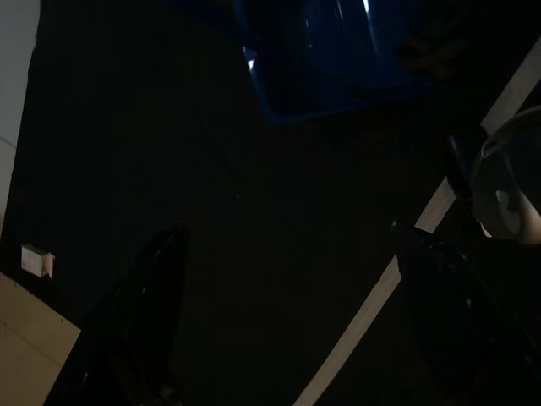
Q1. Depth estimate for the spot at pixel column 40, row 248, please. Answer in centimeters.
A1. approximately 88 cm

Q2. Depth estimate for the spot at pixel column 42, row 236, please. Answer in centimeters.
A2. approximately 86 cm

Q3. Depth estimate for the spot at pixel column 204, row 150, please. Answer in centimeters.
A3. approximately 65 cm

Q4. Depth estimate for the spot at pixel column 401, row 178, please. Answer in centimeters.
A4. approximately 57 cm

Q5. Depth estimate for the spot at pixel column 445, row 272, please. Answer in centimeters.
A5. approximately 8 cm

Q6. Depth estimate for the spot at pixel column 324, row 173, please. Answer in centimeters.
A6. approximately 61 cm

